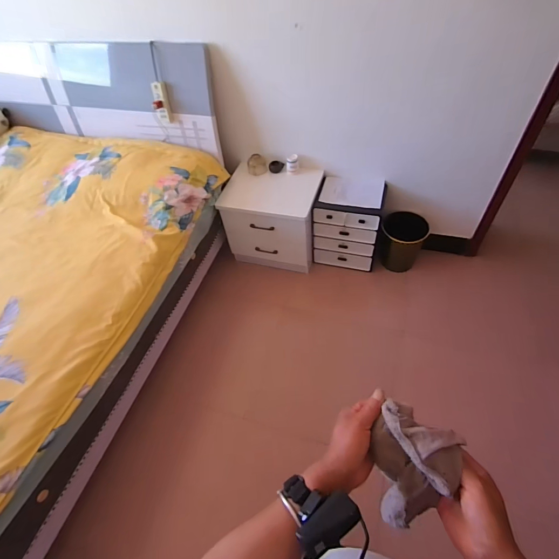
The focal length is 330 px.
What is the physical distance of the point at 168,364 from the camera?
159.1 cm

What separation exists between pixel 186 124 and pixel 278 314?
1.078 metres

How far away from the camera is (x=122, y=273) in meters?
1.294

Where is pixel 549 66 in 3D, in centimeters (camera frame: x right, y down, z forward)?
(93.9, -74.3, 116.1)

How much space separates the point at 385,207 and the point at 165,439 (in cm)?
153.0

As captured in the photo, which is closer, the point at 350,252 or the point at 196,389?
the point at 196,389

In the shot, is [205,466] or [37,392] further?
[205,466]

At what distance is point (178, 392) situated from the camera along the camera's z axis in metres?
1.498

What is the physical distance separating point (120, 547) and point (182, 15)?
2.324 metres

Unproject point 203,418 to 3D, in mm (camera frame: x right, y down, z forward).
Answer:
(-333, 612, 1464)

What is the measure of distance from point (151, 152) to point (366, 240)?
1.157 metres

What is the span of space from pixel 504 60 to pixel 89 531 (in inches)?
91.45

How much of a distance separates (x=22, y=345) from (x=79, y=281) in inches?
11.34

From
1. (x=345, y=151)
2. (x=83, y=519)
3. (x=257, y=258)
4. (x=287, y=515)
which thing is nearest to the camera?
(x=287, y=515)

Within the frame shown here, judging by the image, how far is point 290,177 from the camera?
1.748 meters

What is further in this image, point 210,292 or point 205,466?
point 210,292

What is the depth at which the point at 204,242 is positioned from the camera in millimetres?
1715

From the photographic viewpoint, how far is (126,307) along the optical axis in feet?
4.087

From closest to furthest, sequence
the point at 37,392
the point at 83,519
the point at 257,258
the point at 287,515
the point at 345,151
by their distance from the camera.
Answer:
the point at 287,515 < the point at 37,392 < the point at 83,519 < the point at 345,151 < the point at 257,258

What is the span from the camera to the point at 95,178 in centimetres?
158.5

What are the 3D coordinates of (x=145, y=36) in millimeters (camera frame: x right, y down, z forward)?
(-698, -1270, 1742)

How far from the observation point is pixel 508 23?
1.124m

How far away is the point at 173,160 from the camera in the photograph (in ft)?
5.302
